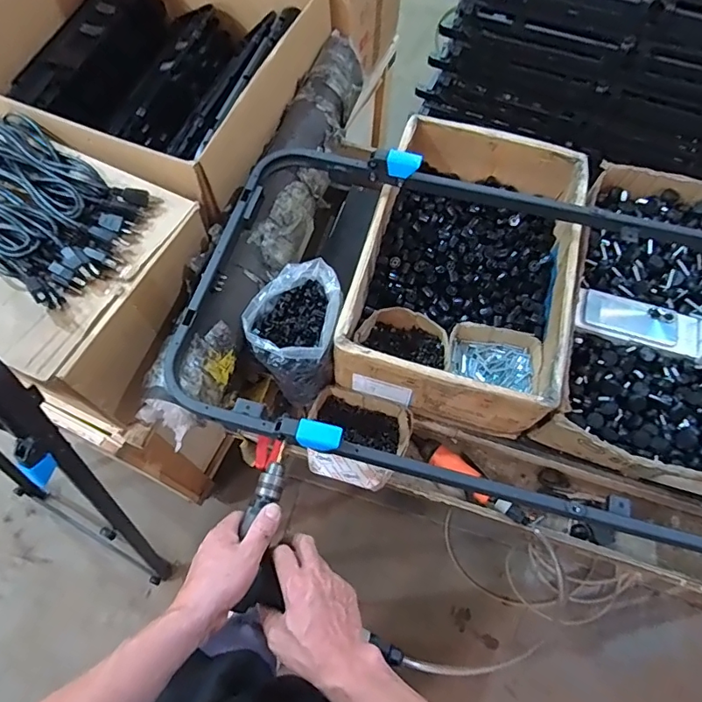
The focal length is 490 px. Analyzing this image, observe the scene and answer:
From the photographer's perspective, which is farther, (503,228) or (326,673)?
(503,228)

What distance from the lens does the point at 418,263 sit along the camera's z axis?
3.107 feet

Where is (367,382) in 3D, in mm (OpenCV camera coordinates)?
(27, 53, 824)

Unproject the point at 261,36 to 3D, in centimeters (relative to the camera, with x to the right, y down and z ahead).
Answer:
(-17.1, -60.1, 94.2)

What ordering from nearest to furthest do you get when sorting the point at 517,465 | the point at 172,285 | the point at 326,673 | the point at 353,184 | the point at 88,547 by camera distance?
the point at 326,673 → the point at 172,285 → the point at 517,465 → the point at 353,184 → the point at 88,547

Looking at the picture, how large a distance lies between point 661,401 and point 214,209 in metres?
0.819

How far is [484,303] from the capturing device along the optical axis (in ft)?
3.014

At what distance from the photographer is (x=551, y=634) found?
1.246 m

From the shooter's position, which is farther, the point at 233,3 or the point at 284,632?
the point at 233,3

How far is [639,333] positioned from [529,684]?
931 millimetres

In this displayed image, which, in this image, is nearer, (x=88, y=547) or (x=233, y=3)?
(x=233, y=3)

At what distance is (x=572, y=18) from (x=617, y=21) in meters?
0.116

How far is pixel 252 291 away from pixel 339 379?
207 millimetres

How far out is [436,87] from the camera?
5.758 ft

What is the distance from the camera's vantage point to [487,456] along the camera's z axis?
0.903m

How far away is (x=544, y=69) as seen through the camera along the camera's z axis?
152.0 centimetres

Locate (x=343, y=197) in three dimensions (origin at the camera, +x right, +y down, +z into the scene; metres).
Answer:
(-0.017, -0.347, 1.113)

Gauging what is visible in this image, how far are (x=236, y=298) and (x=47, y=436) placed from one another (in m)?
0.322

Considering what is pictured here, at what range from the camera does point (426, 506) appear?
146.6 cm

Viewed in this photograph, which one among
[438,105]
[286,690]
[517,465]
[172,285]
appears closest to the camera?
[286,690]

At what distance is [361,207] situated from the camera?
1.113m

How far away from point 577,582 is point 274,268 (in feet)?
4.160

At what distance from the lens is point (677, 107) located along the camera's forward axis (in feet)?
4.930
